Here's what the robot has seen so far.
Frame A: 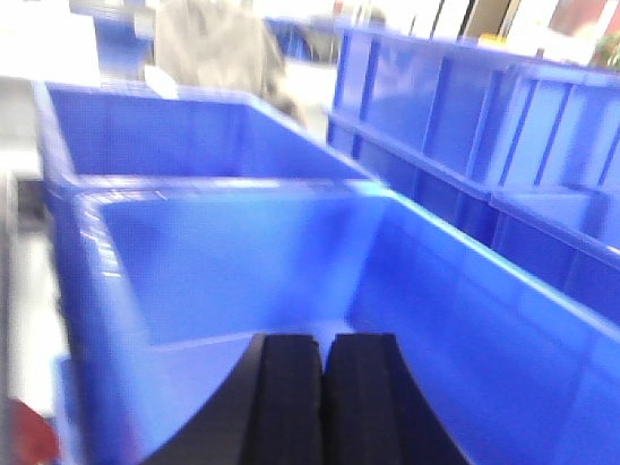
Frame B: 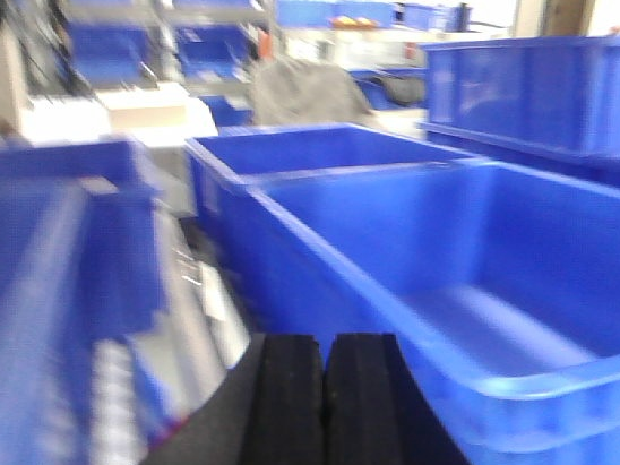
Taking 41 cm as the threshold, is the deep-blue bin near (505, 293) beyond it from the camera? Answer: yes
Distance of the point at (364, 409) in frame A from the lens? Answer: 9.1 cm
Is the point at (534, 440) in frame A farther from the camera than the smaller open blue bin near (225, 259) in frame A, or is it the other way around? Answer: the smaller open blue bin near (225, 259) in frame A
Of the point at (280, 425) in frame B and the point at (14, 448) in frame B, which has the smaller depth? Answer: the point at (280, 425) in frame B
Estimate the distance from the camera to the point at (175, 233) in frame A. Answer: 51.1 cm
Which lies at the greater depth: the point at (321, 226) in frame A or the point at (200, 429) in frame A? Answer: the point at (321, 226) in frame A
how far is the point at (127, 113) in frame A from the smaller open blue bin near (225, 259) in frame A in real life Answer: 41.9 cm
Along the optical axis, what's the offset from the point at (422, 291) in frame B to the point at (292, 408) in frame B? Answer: -61.2 cm
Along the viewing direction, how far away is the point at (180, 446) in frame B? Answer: 8.1 cm
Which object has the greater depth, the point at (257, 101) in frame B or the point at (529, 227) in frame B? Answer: the point at (257, 101) in frame B
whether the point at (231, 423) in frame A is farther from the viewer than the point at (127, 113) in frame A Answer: no
